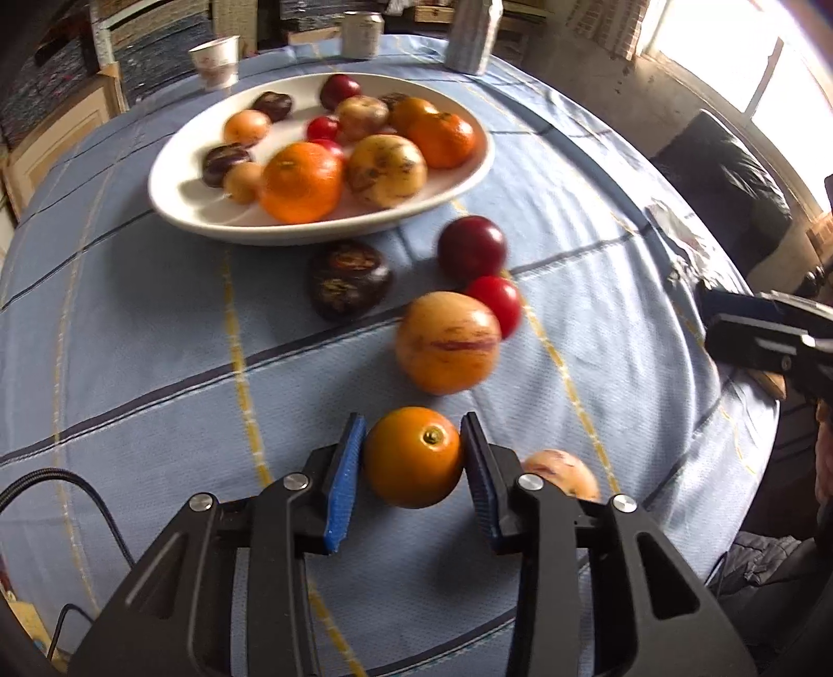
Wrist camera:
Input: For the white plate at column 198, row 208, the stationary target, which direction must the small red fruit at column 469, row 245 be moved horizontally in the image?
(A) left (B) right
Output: (A)
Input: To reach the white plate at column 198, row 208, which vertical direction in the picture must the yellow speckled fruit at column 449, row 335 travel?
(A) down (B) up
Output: (B)
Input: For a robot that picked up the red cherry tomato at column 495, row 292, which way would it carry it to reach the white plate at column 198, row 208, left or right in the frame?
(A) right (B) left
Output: (B)
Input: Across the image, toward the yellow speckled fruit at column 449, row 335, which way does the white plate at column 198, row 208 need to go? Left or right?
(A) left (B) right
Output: (B)
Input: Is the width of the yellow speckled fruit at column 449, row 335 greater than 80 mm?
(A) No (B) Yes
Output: (A)
